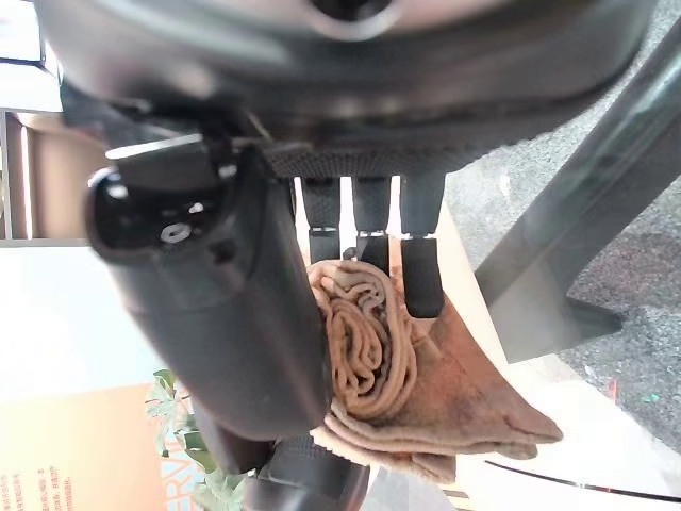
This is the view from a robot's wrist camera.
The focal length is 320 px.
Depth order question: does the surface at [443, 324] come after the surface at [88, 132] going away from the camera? Yes
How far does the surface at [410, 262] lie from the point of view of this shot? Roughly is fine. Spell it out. Thirteen centimetres
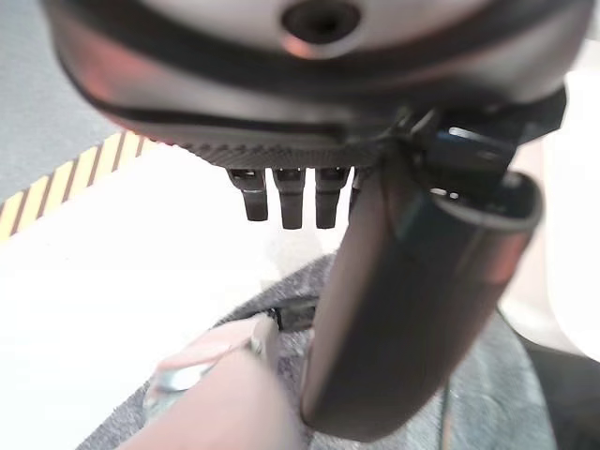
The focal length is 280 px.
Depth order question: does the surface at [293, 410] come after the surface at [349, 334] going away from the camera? Yes
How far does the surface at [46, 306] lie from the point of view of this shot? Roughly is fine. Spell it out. Fifty-eight centimetres
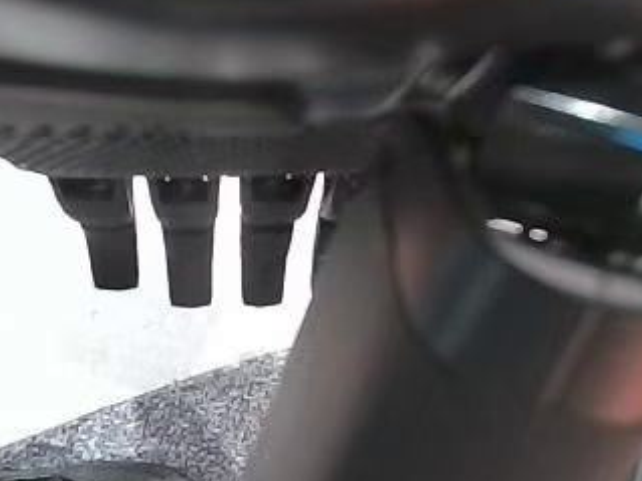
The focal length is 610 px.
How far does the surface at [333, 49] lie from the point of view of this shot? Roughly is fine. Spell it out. Six centimetres
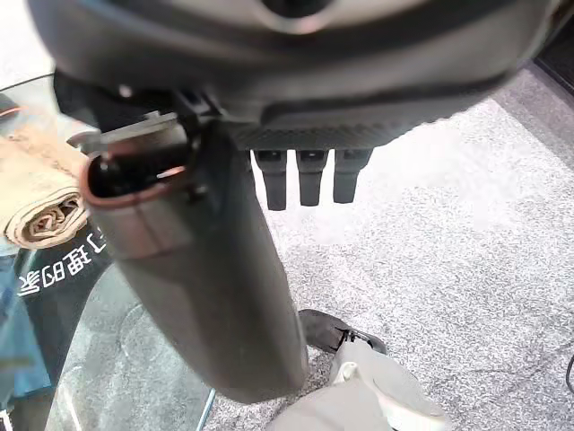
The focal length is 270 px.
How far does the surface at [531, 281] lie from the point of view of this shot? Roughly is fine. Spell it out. Fifty-seven centimetres
